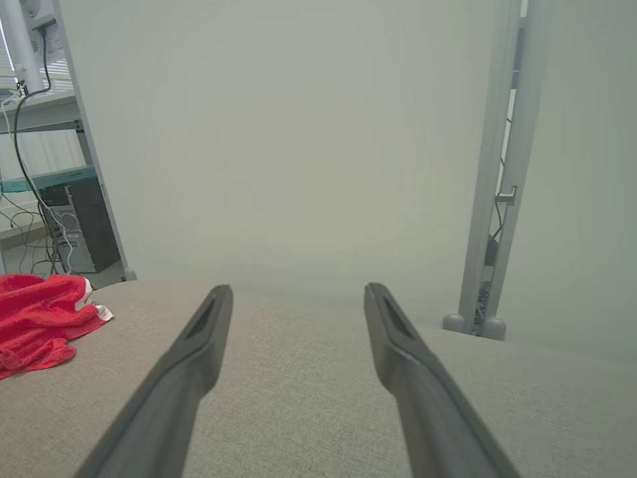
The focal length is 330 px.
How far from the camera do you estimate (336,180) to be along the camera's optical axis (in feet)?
2.27

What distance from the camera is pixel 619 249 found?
557 millimetres

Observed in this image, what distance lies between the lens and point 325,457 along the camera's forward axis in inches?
9.38

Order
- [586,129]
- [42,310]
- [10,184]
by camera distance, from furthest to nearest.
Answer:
1. [10,184]
2. [586,129]
3. [42,310]

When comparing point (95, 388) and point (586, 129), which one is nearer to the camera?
point (95, 388)

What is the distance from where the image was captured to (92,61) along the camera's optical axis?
31.97 inches

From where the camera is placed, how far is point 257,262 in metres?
0.83

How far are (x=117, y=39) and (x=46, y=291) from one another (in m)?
0.66

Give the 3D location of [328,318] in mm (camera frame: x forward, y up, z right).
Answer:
(455, -113, 13)

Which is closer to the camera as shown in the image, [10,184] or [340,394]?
[340,394]

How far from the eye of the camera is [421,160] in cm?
62.5

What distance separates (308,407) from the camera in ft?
0.94

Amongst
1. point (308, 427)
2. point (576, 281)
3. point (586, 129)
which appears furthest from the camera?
point (576, 281)

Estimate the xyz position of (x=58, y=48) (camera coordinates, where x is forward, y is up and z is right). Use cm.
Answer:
(96.6, 58.7, -79.8)

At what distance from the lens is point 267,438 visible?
10.00 inches

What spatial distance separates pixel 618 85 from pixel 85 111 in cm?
114.3

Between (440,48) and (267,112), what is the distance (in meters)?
0.34

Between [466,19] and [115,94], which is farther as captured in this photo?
[115,94]

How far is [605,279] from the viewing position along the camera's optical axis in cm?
57.7

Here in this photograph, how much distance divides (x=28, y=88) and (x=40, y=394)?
1.11 metres

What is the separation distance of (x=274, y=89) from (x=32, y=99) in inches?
35.88

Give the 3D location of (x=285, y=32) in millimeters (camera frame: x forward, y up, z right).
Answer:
(638, 387, -63)

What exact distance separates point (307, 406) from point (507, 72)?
1.886 ft
